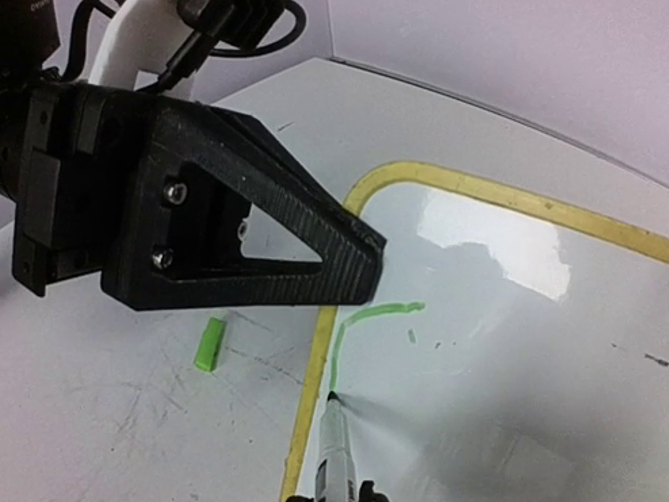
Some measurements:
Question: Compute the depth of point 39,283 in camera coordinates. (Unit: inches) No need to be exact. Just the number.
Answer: 5

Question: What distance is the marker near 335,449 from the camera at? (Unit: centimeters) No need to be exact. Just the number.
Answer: 11

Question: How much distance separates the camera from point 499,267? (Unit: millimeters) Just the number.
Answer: 113

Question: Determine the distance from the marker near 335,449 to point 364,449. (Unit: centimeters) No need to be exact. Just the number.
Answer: 3

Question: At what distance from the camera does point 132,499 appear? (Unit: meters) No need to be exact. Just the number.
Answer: 0.24

